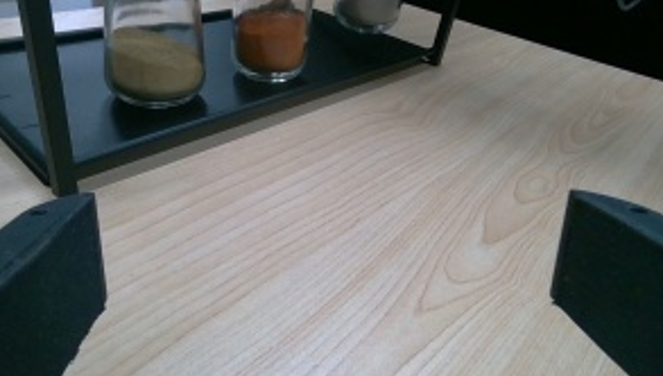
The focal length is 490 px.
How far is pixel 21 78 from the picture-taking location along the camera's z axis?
1.085 feet

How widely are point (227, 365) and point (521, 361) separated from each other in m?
0.13

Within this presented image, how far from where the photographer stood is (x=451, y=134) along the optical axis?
399mm

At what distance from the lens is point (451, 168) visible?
1.159 feet

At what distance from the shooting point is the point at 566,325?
246 mm

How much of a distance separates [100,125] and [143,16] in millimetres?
74

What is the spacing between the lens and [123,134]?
29.7cm

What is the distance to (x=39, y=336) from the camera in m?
0.07

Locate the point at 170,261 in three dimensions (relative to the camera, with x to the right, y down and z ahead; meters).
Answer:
(-0.078, 0.036, 0.231)

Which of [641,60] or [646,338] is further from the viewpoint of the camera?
[641,60]

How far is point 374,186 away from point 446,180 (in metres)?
0.06

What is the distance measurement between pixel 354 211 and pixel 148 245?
0.12 metres

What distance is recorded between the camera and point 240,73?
40.3cm

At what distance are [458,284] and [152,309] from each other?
0.15m

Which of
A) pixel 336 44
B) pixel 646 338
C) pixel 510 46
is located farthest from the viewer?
pixel 510 46

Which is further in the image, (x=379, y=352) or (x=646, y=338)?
(x=379, y=352)

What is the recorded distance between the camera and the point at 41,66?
0.20 meters

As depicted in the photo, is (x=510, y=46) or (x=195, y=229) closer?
(x=195, y=229)

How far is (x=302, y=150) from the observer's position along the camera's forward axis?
1.114 ft

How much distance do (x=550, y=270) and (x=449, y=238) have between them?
0.05 metres

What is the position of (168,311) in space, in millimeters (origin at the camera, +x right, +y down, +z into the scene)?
(-71, 54, 207)

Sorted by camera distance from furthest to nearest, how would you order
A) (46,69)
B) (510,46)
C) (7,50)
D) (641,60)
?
(641,60) > (510,46) > (7,50) > (46,69)

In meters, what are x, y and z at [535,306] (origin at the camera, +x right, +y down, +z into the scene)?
(0.099, 0.058, 0.254)
